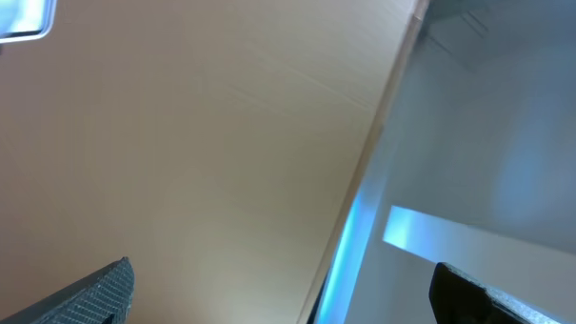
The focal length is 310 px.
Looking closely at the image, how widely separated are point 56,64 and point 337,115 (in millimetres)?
551

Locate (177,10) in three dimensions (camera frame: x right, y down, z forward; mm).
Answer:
(-196, -268, 543)

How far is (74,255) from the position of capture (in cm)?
53.9

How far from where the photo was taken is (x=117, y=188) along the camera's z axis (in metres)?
0.55

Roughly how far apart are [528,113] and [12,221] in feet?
4.44

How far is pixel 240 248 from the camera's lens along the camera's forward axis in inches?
27.09

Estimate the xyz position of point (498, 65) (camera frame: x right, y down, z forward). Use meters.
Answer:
(0.736, -0.338, 1.086)

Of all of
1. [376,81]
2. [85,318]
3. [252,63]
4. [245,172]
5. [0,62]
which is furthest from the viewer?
[376,81]

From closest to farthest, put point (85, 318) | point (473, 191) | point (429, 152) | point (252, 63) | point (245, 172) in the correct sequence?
1. point (85, 318)
2. point (252, 63)
3. point (245, 172)
4. point (473, 191)
5. point (429, 152)

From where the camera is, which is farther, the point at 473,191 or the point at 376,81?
the point at 473,191

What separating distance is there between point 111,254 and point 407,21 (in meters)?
0.86

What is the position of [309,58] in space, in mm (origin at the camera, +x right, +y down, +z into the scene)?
(48, -225, 675)

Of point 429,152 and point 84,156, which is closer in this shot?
point 84,156

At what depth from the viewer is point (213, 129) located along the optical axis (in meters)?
0.61

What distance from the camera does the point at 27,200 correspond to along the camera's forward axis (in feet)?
1.62

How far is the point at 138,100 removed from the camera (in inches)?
21.23

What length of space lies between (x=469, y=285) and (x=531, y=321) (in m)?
0.02

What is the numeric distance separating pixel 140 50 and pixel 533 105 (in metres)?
1.15

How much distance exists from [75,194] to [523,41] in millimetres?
1358

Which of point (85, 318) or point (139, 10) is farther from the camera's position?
point (139, 10)

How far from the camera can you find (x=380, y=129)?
0.81 m

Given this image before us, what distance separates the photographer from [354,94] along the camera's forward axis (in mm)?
749

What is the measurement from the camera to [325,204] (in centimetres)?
77.3
